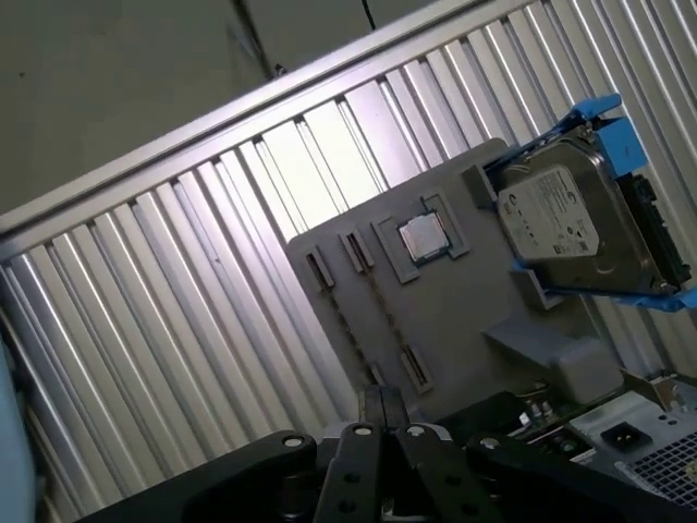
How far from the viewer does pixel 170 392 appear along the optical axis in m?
0.366

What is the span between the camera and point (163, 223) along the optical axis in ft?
1.195

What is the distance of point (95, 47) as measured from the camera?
1.115 metres

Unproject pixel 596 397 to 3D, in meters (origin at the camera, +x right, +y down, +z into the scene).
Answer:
(0.133, 0.070, 0.229)

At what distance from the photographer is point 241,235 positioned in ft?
1.201

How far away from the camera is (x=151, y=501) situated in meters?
0.079

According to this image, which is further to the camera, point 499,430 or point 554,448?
point 554,448

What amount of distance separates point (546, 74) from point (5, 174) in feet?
4.299

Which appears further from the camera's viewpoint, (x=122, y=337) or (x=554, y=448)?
(x=122, y=337)

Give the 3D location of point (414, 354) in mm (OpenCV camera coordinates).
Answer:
(52, 71, 348)

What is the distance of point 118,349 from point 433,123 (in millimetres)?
332

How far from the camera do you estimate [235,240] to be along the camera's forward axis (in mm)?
366

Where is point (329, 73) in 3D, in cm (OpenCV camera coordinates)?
(-1.7, -16.4, 36.5)

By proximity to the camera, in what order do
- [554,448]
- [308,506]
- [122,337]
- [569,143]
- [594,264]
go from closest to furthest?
[308,506], [569,143], [594,264], [554,448], [122,337]

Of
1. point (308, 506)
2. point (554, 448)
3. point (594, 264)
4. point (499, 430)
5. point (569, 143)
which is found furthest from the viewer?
point (554, 448)

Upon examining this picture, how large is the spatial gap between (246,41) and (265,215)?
95.6 cm

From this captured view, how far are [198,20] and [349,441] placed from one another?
129.4cm

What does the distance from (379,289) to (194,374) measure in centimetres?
17.4

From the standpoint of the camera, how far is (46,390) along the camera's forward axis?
0.364 meters

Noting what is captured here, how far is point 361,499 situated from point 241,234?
1.020 ft

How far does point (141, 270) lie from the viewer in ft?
1.197

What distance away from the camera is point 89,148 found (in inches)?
44.05

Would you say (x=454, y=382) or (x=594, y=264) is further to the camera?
(x=454, y=382)
